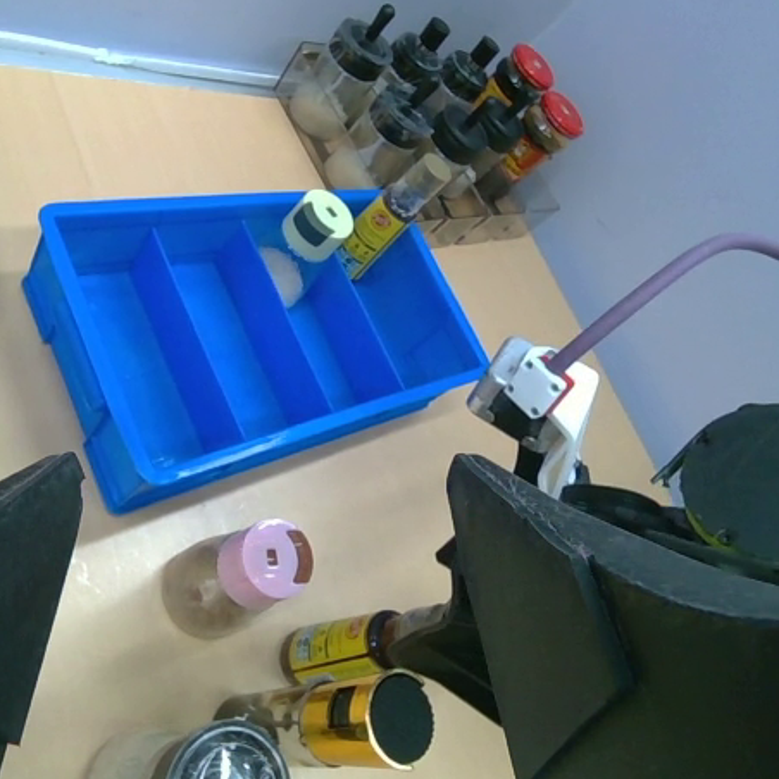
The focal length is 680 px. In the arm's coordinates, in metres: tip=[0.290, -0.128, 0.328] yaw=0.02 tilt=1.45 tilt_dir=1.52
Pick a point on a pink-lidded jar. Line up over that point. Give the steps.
Pink-lidded jar: at (261, 564)
Going straight down, the gripper lands at: (15, 668)
Offset right in the image ≈ 0.105 m
Offset up in the image ≈ 0.048 m
Image right, in the arm's axes = (cos(yaw), sin(yaw)) = (cos(0.02), sin(0.02)) = (1.000, 0.020)
Image up, in the arm's axes = (-sin(yaw), cos(yaw)) = (-0.020, 1.000)
Move = offset right × image right + offset up × image up = 0.105 × (1.000, 0.020) + 0.048 × (-0.020, 1.000) = (0.104, 0.050) m
Target = tip + move = (0.290, -0.128) + (0.104, 0.050) = (0.394, -0.078) m
Distance to move = √(0.104² + 0.050²) = 0.115 m
Already lined up (within 0.02 m)? 0.115 ≥ 0.02, so no
